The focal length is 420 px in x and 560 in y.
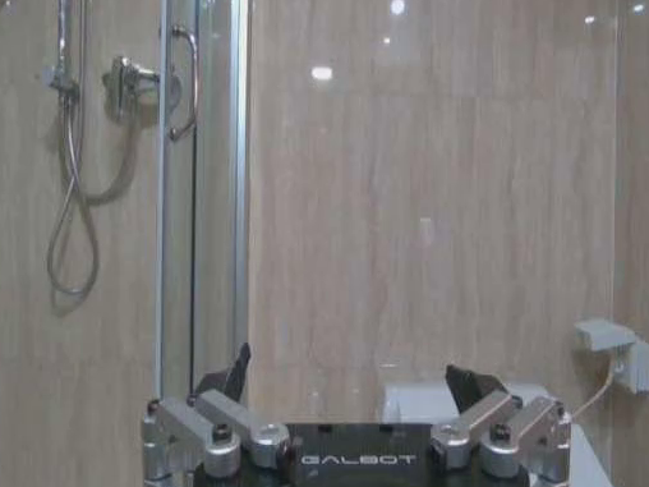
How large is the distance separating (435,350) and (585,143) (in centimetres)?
60.9

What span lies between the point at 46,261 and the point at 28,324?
0.128 metres

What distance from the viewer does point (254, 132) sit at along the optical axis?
114.7 centimetres

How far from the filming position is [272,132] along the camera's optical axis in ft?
3.765

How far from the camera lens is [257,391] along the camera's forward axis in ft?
3.512

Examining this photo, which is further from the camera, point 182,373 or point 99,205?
point 99,205

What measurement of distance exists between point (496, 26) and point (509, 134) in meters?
0.238

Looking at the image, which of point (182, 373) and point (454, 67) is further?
point (454, 67)

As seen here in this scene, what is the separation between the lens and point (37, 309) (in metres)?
1.086

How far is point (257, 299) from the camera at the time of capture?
1099 millimetres

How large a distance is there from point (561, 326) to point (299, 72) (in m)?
0.886

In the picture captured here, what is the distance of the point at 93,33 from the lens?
112.0cm

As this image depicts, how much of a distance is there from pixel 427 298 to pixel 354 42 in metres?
0.572

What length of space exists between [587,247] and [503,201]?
0.242 meters

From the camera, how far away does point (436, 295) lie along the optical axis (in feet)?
3.650

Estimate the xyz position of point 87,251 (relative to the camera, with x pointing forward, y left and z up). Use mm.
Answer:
(1106, 632, -15)

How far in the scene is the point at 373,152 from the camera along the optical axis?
3.766 ft

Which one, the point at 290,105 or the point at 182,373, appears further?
the point at 290,105

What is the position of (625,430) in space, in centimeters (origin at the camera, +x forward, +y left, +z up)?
(109.0, -80.9, -37.7)

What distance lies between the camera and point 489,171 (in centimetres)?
114.2

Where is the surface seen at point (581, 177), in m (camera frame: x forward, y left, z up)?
(1.130, -0.712, 0.138)
